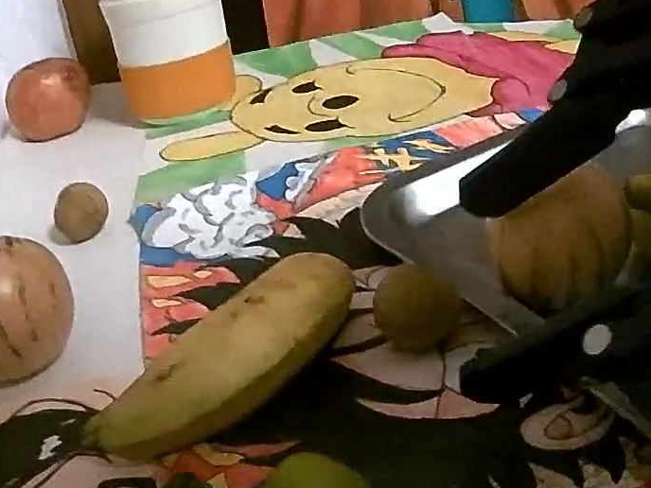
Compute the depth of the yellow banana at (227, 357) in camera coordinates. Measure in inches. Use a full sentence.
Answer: The distance between the lens and the yellow banana at (227, 357) is 7.6 in.
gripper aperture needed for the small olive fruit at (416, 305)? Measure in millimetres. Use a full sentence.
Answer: To fit around the small olive fruit at (416, 305), the fingers should spread 28 mm.
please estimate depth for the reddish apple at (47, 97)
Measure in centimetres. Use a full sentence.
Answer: The range from the camera to the reddish apple at (47, 97) is 45.8 cm.
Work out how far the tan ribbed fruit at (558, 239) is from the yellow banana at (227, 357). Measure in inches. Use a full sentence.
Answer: Between the tan ribbed fruit at (558, 239) and the yellow banana at (227, 357), the distance is 4.4 in.
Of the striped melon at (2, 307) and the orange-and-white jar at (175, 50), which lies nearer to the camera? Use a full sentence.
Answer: Checking the striped melon at (2, 307) against the orange-and-white jar at (175, 50), the one with less depth is the striped melon.
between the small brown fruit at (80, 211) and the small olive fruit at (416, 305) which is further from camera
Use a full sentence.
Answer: Comparing how far the small brown fruit at (80, 211) and the small olive fruit at (416, 305) are from the camera, the farther is the small brown fruit.
